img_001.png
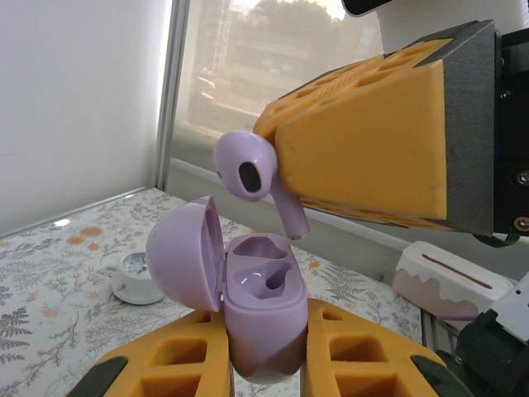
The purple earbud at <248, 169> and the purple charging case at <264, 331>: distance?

~3.5 cm.

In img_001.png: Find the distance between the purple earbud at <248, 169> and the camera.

~6.5 cm.

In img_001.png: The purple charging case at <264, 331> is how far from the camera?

~7.0 cm.

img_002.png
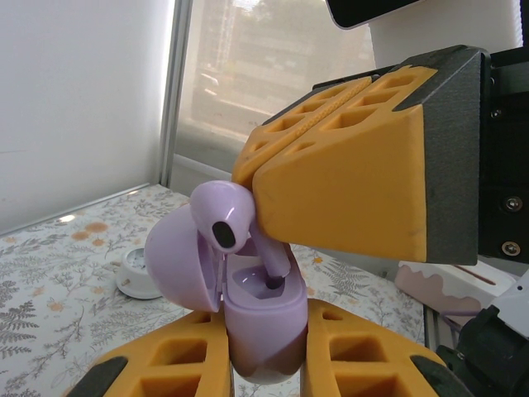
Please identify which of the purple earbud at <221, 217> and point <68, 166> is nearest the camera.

The purple earbud at <221, 217>.

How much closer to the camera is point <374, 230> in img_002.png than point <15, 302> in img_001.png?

37.3 cm.

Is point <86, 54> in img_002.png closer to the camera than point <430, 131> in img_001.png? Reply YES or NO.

NO.

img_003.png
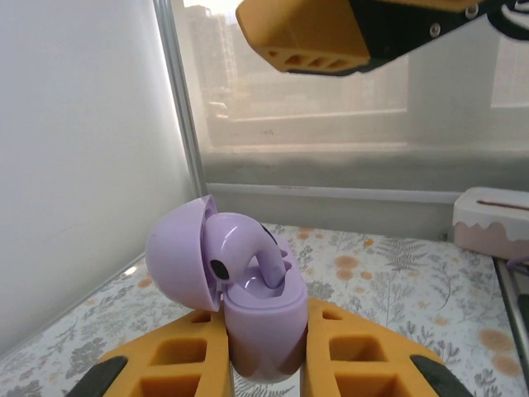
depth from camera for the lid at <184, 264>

~7.1 cm.

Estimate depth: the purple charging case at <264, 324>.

~7.0 cm.

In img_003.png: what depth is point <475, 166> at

~70.2 cm.

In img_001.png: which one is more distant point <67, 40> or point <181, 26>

Point <181, 26>.

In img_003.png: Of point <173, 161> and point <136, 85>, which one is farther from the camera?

Point <173, 161>.

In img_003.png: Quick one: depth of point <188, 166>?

~94.5 cm.

